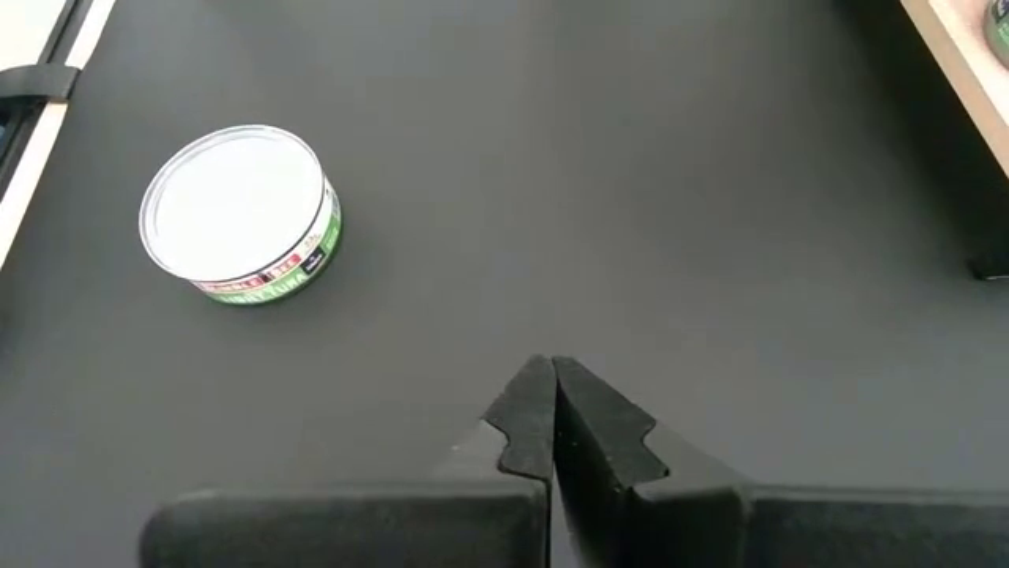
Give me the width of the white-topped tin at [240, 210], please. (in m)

0.08 meters

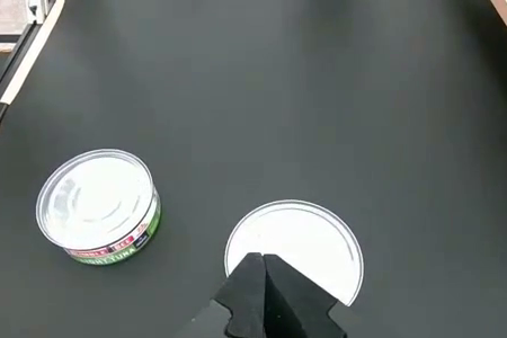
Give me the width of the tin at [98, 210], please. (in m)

0.08 meters

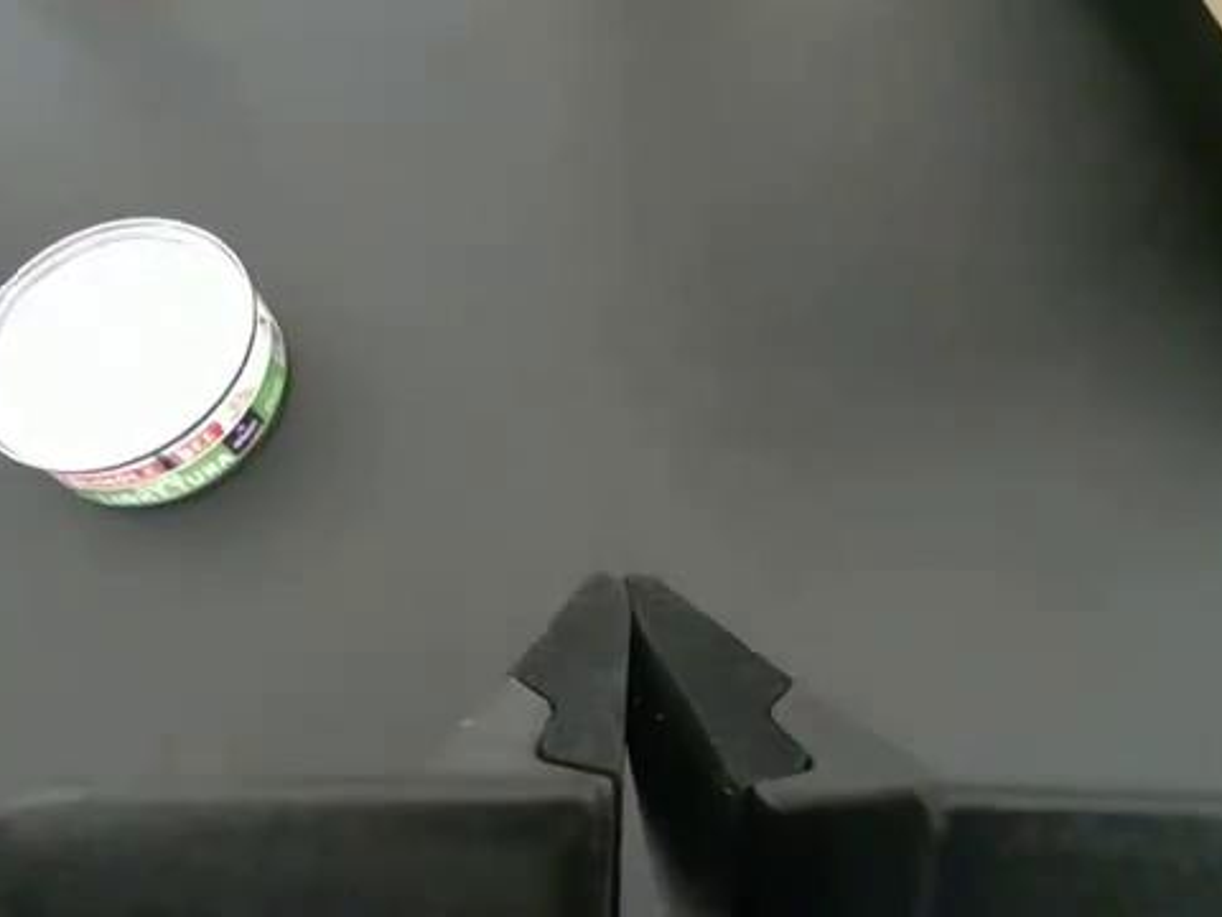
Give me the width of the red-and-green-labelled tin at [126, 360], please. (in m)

0.08 meters

